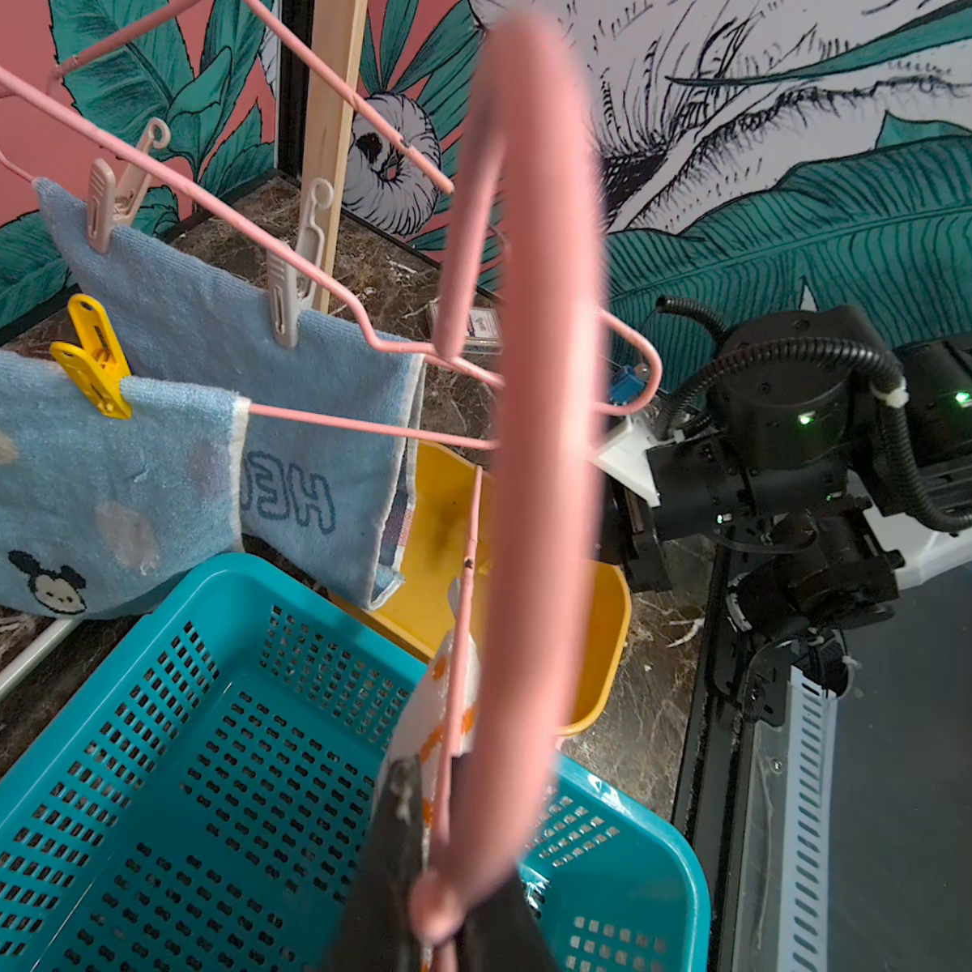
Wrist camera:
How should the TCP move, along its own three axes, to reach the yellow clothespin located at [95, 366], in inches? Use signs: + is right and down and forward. -5.0, -1.0, 5.7
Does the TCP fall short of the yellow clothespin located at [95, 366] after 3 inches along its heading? Yep
